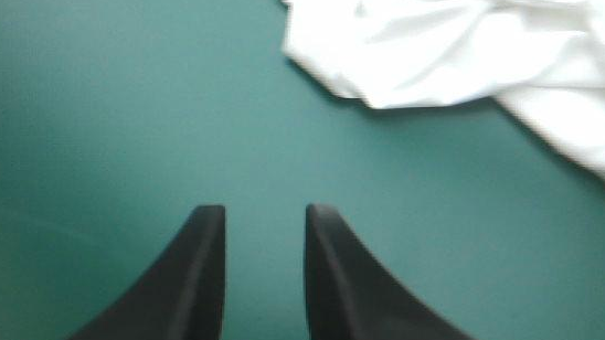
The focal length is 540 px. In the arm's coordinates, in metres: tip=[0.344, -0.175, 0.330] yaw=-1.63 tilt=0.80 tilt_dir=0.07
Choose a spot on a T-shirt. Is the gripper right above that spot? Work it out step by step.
T-shirt: pixel (444, 38)
Spot straight below the gripper: (321, 311)
Gap right in the picture ≈ 0.101 m
Gap up in the picture ≈ 0.183 m
Picture right, in the arm's axes = (cos(yaw), sin(yaw)) = (cos(-1.63), sin(-1.63)) = (-0.059, -0.998)
Picture up, in the arm's axes = (-sin(yaw), cos(yaw)) = (0.998, -0.059)
Move = gap right · picture right + gap up · picture up = 0.101 · (-0.059, -0.998) + 0.183 · (0.998, -0.059) = (0.177, -0.112) m
New position = tip + move = (0.344, -0.175) + (0.177, -0.112) = (0.521, -0.287) m
Length of the move = √(0.177² + (-0.112)²) = 0.209 m
Lined up (within 0.02 m)? 0.209 ≥ 0.02, so no
